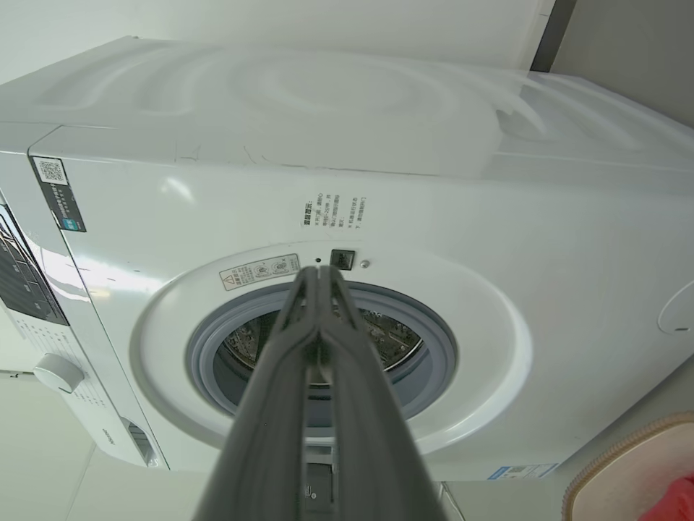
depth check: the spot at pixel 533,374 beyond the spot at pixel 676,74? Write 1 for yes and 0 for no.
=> 0
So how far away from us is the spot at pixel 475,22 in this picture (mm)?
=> 723
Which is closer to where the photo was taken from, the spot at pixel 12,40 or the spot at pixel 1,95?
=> spot at pixel 1,95
